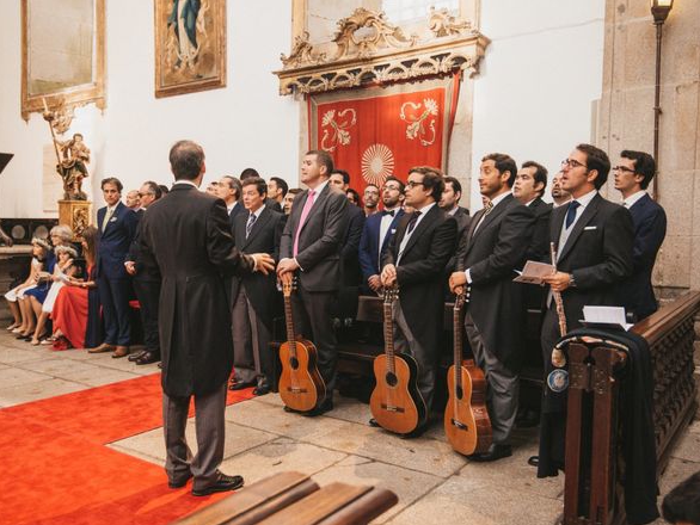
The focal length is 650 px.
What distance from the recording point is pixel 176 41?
926cm

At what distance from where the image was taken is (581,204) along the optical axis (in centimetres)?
347

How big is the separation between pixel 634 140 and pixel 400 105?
2.69m

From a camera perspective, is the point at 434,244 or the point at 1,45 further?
the point at 1,45

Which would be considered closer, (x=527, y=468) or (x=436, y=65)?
(x=527, y=468)

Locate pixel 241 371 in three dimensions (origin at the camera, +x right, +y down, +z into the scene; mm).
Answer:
(-899, 908, 5401)

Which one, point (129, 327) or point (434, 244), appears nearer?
point (434, 244)

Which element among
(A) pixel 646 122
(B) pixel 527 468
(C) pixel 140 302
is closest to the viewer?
(B) pixel 527 468

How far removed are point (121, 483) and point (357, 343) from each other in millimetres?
2411

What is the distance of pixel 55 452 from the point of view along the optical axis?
3.76 metres

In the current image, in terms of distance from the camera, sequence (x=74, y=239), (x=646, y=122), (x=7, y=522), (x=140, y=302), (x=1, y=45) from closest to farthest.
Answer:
(x=7, y=522), (x=646, y=122), (x=140, y=302), (x=74, y=239), (x=1, y=45)

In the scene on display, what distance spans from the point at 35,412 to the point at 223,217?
2473mm

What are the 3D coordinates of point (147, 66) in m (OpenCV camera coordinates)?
(-3.03, -2.94, 9.73)

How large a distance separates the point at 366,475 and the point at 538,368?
158 centimetres

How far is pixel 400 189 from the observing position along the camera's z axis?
19.3 feet

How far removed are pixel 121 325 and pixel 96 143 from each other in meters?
4.68

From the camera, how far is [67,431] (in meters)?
4.15

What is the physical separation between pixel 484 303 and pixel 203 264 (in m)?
1.65

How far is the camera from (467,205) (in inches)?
264

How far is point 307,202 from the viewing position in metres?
4.68

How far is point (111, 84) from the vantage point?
1018 centimetres

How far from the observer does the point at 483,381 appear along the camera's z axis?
3.68 m

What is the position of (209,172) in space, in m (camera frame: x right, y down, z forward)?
(-1.92, -1.24, 8.91)
